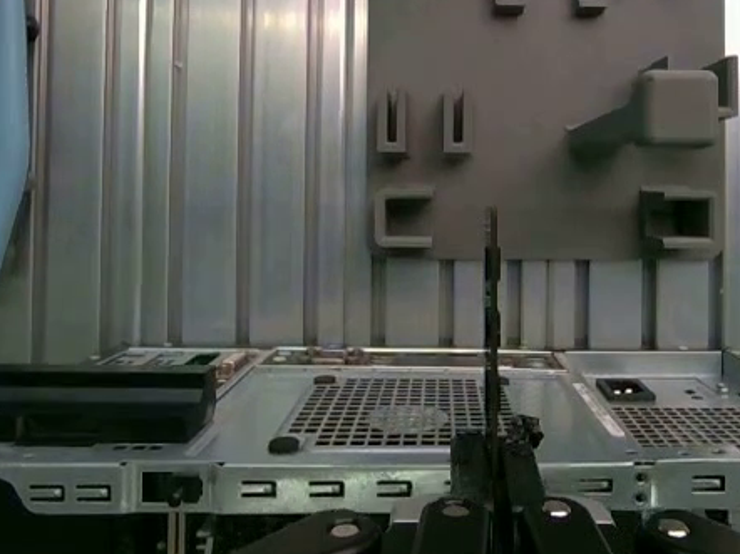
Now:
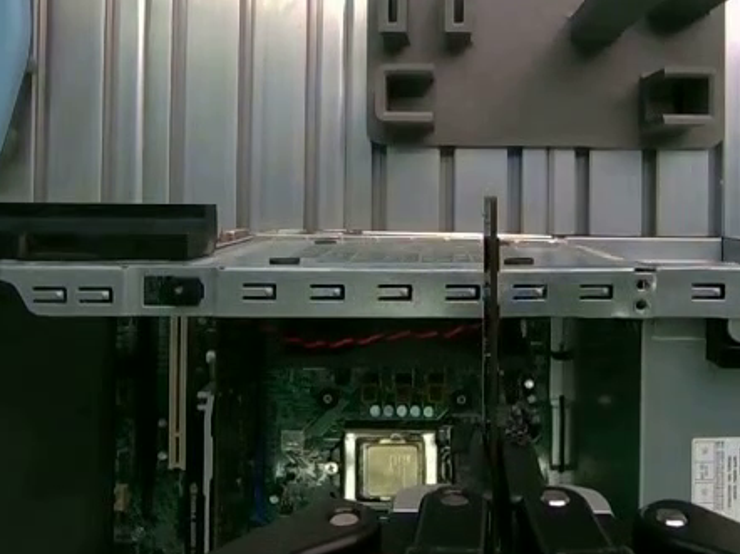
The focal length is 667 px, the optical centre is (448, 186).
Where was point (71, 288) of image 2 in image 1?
[68, 486]
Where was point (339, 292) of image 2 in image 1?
[338, 488]
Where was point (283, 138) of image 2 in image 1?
[282, 250]
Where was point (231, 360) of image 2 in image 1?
hidden
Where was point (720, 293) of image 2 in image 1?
[720, 485]
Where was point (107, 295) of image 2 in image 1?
[106, 493]
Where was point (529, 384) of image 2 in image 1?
hidden
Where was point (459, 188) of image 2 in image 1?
[458, 300]
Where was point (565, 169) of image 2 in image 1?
[564, 279]
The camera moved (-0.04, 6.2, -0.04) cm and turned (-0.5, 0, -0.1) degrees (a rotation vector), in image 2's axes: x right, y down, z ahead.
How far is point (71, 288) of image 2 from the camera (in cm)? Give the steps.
Match in image 1: (68, 486)
Lens distortion: small
Corrected for the turn = (68, 486) rotated by (0.5, 0, 0.1) degrees = (69, 478)
Disparity in y = 478 - 288 = 190 px
Pixels from centre = 478 - 186 = 292 px
Depth = (focal length * move down - pixels from centre * move ahead) / disparity = (667 * 6.2 - 292 * (-0.04)) / 190 = (4135.4 - (-11.68)) / 190 = 4147.08 / 190 = 21.8 cm
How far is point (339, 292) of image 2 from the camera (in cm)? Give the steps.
Match in image 1: (338, 488)
Lens distortion: small
Corrected for the turn = (338, 488) rotated by (0.5, 0, 0.1) degrees = (338, 481)
Disparity in y = 481 - 292 = 189 px
Pixels from centre = 481 - 186 = 295 px
Depth = (focal length * move down - pixels from centre * move ahead) / disparity = (667 * 6.2 - 295 * (-0.04)) / 189 = (4135.4 - (-11.8)) / 189 = 4147.2 / 189 = 21.9 cm
